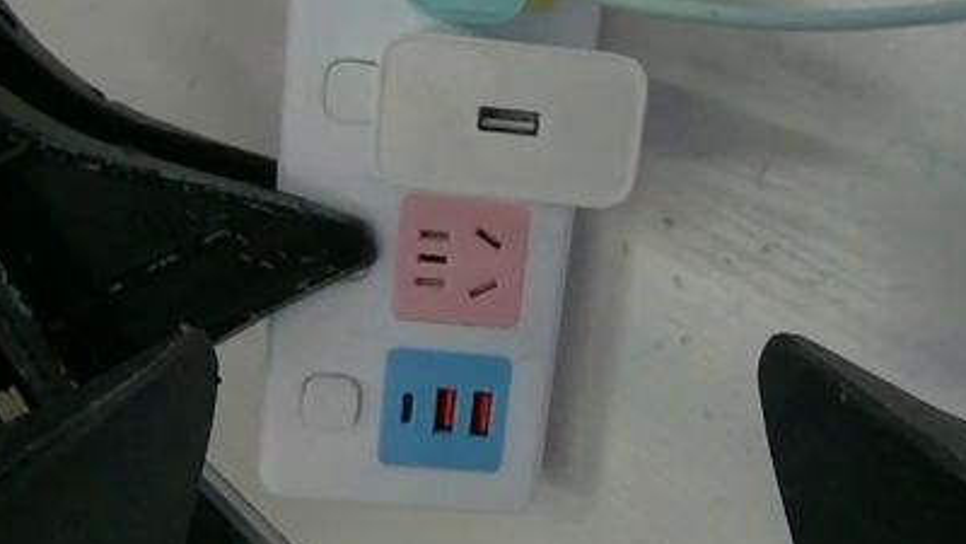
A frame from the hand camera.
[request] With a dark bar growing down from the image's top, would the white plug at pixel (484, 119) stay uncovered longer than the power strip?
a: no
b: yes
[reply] a
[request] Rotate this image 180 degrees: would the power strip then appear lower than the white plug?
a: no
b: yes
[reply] a
